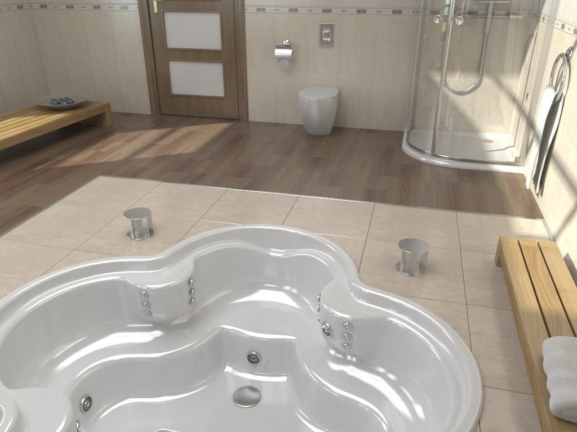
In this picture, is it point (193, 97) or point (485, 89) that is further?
point (193, 97)

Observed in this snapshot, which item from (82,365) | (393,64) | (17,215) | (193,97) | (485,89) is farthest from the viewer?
(193,97)

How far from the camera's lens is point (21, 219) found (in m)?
3.01

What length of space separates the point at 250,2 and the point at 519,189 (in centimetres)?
282

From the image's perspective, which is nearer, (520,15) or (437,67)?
(520,15)

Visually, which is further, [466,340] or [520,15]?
[520,15]

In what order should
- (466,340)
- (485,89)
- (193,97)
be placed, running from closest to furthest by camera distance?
(466,340)
(485,89)
(193,97)

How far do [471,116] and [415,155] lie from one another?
531mm

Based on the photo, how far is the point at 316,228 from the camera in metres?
2.90

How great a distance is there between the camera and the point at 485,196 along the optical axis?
331cm

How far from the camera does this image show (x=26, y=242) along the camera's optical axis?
2749 mm

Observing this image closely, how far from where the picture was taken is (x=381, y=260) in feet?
8.42

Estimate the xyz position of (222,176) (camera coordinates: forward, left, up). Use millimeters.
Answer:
(3639, 478, 289)

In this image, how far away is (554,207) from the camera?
2.82 metres

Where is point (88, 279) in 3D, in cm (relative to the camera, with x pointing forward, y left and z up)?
(250, 100, -32)

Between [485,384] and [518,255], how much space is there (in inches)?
31.0

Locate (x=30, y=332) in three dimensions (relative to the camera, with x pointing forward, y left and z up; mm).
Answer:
(2301, 1187, -538)

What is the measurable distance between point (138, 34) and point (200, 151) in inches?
64.7

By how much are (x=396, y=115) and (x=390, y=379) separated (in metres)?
2.92

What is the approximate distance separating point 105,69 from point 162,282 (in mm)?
3487

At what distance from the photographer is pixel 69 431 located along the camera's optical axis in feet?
5.59

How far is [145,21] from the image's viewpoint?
15.8ft

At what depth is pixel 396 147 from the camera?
13.9ft
